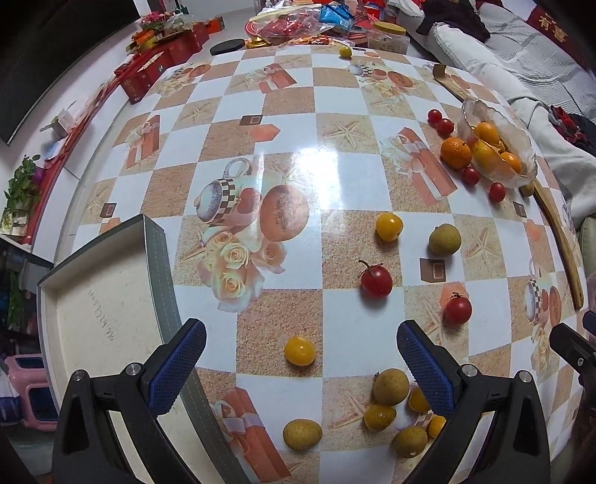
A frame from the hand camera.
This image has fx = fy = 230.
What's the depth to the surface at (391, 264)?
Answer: It's roughly 171 mm from the lens.
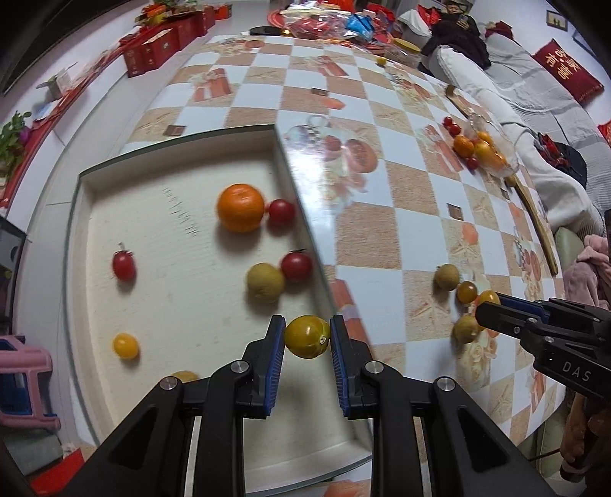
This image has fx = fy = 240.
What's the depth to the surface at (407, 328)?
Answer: It's roughly 189 mm from the lens.
